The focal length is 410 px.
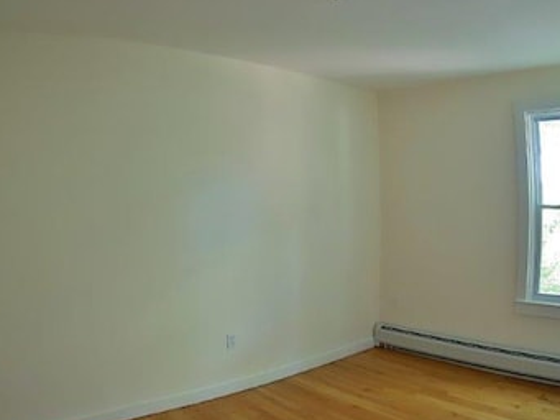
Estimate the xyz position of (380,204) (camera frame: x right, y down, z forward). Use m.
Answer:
(1.07, -0.04, 4.45)

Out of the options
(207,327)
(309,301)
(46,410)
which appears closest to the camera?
(46,410)

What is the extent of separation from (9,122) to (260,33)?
5.35 ft

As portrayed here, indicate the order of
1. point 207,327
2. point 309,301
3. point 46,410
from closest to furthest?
point 46,410
point 207,327
point 309,301

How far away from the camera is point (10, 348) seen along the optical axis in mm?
2465

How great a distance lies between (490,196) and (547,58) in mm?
1165

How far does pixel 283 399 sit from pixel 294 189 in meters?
1.75

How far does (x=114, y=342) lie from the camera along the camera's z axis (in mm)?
2757

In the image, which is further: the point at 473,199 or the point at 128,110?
the point at 473,199

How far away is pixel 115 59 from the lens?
2818mm

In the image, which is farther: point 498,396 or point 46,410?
point 498,396

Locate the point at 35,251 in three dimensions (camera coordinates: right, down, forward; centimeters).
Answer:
(-154, 27, 257)

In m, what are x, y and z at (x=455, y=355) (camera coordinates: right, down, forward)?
(1.64, 1.37, 3.81)

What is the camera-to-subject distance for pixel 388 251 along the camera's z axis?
14.4ft

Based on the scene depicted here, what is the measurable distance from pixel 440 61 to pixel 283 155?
143 cm

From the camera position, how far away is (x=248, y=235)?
3.39 metres

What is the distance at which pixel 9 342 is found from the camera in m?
2.46

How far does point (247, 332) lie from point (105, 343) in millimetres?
1099

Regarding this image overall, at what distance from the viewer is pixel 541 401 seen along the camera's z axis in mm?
3073

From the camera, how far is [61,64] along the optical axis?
2659 millimetres

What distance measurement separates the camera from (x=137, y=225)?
9.45 ft

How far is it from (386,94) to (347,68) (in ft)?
3.32

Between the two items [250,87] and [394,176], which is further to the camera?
[394,176]
